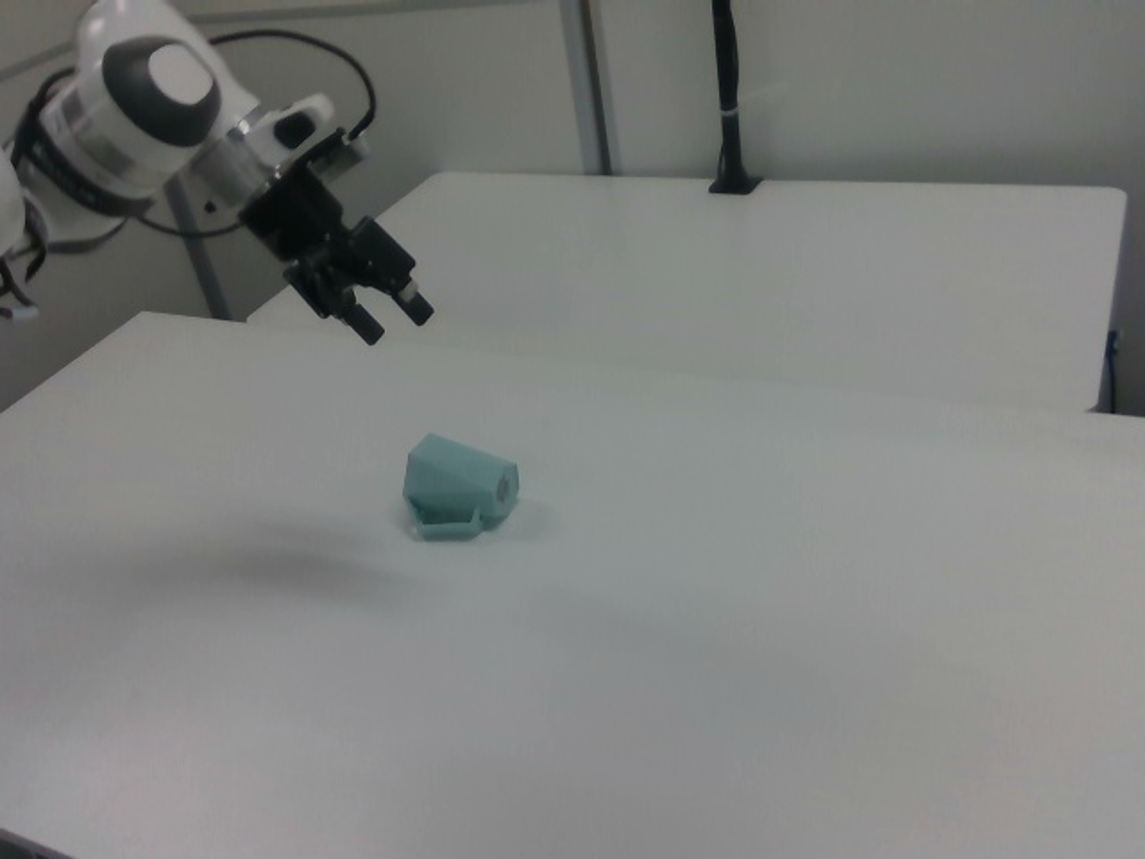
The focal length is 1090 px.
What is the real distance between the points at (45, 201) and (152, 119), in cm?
10.9
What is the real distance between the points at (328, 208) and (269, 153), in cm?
6.8
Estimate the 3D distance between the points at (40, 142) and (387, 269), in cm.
27.7
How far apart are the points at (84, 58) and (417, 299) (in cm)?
31.7
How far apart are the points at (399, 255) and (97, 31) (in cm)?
28.5
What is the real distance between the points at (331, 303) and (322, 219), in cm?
10.4
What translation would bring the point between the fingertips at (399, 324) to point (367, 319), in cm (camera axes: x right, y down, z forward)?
-3.5, -0.8, 2.8
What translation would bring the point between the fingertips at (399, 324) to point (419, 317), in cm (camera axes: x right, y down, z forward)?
2.4, -0.2, -4.2
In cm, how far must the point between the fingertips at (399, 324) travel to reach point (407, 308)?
5.2
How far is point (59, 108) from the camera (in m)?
0.80
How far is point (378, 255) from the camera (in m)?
0.92
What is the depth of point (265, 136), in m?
0.89
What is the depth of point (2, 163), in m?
0.61
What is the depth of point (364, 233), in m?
0.92
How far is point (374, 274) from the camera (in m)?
0.95
